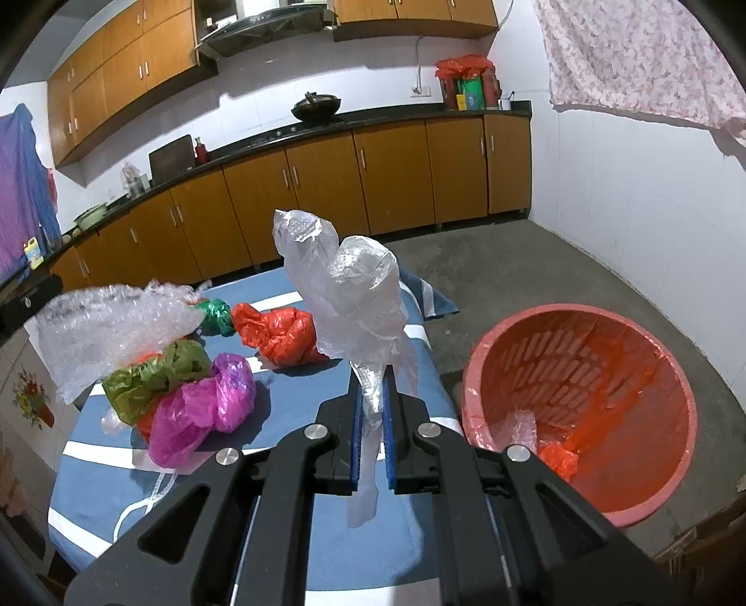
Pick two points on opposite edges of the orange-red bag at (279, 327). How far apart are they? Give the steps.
Physical size ~ 6.2 cm
Endpoints: (276, 365), (282, 307)
Size in pixels = sqrt((282 - 276)**2 + (365 - 307)**2) = 58 px
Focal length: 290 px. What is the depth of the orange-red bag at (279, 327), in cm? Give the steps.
Depth = focal length * physical size / size in pixels = 290 * 6.2 / 58 = 31.0 cm
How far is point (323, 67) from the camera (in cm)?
150.3
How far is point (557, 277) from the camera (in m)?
1.19
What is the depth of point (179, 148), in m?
1.56
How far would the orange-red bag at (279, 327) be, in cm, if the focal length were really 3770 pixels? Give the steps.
Depth = focal length * physical size / size in pixels = 3770 * 6.2 / 58 = 403.0 cm
